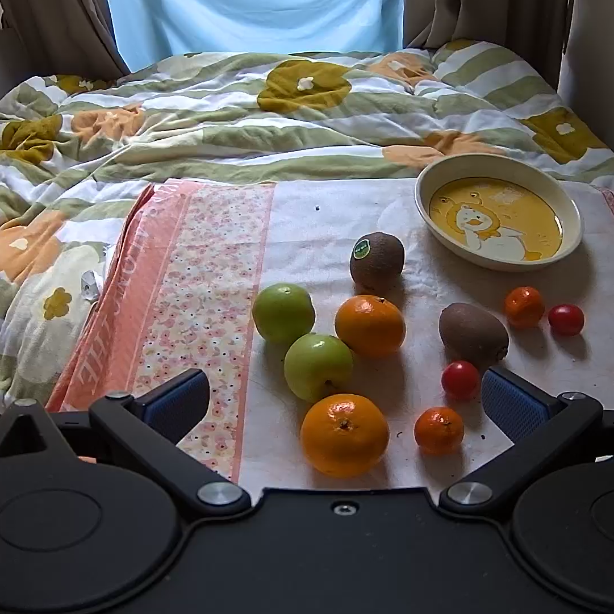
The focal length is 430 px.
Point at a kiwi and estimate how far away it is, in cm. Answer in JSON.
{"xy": [378, 254], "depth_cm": 38.5}
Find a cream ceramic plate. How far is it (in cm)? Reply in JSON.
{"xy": [492, 208], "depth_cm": 47.7}
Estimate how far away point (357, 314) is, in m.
0.331
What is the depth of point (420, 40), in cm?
128.5
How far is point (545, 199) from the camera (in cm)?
47.9
